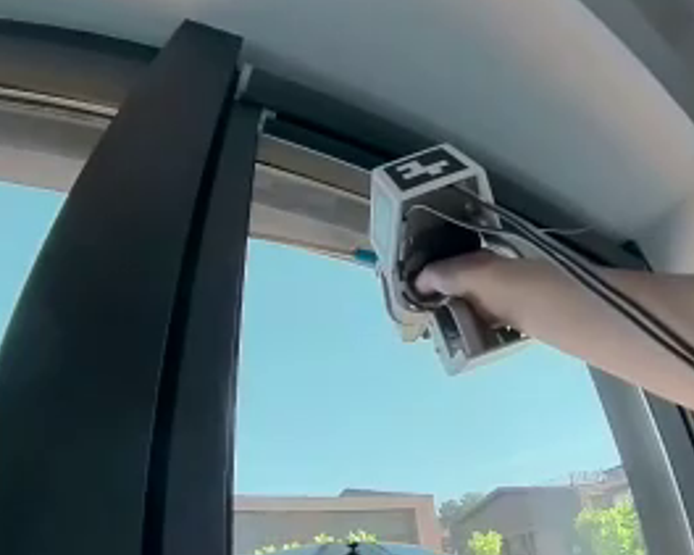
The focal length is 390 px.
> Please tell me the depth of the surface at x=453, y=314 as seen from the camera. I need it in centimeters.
~27.7 cm.
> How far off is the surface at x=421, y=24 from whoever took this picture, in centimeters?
~45.8 cm.
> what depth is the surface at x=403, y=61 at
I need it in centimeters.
~48.6 cm.
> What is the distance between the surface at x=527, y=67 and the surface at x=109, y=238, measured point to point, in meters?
~0.539 m.
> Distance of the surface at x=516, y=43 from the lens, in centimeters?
~47.8 cm.
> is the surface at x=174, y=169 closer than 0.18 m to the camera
No.
